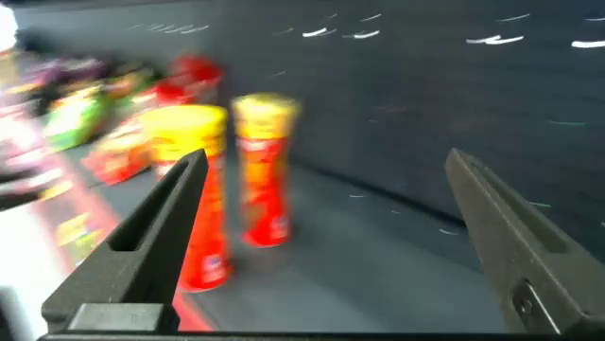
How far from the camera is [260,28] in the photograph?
574 mm

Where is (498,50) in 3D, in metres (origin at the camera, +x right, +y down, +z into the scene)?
(0.231, -0.139, 0.355)

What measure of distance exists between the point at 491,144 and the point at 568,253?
0.368 meters

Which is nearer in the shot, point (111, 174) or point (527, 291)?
point (527, 291)

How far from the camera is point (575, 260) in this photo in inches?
2.83

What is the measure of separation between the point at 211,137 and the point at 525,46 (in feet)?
1.172

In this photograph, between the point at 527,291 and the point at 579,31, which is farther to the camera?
the point at 579,31

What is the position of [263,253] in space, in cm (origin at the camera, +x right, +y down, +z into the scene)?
(-5.3, 11.6, 43.1)

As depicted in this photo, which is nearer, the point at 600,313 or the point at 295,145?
the point at 600,313

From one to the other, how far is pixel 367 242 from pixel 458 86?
0.805 feet

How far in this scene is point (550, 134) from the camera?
349mm

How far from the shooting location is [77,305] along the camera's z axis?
0.206 feet

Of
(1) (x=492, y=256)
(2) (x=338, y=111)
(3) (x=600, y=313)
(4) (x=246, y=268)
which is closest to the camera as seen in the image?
(3) (x=600, y=313)

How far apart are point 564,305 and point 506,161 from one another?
1.255 feet

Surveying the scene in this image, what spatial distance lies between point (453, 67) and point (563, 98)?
12.1 cm

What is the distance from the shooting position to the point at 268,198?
422mm

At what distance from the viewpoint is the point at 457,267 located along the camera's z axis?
1.333 feet

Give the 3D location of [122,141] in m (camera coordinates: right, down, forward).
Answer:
(-0.372, -0.060, 0.639)

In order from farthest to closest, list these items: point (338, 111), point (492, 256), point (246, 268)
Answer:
point (338, 111) → point (246, 268) → point (492, 256)

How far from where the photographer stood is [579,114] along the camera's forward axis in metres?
0.328

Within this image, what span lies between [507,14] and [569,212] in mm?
240

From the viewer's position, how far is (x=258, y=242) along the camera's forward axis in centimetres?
44.6

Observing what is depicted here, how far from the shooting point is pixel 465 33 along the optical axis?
14.61 inches
